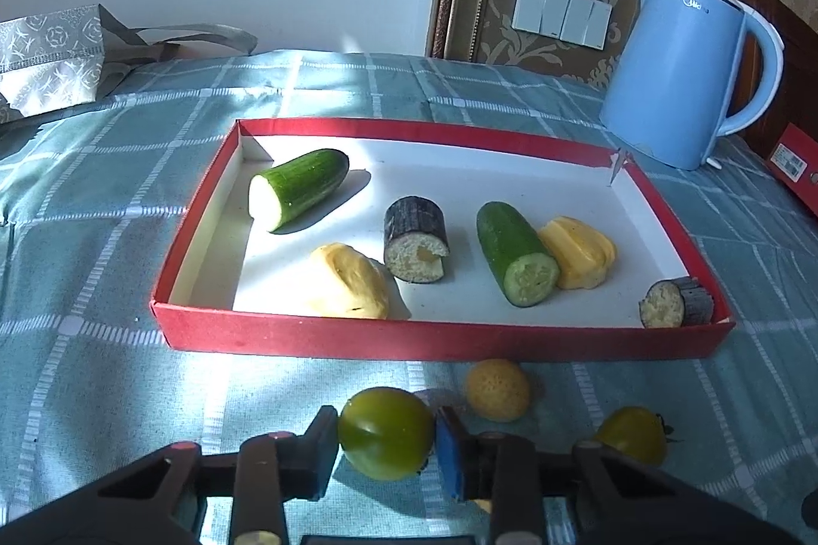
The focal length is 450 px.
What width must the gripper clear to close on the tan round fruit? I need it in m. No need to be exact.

0.03 metres

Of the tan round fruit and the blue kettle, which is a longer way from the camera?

the blue kettle

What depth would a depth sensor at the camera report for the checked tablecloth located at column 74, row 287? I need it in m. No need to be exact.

0.21 metres

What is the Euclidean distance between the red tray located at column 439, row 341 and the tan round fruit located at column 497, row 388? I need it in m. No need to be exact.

0.03 metres

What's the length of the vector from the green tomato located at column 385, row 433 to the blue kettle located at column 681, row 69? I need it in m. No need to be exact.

0.50 metres

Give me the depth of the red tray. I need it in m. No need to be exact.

0.19 metres

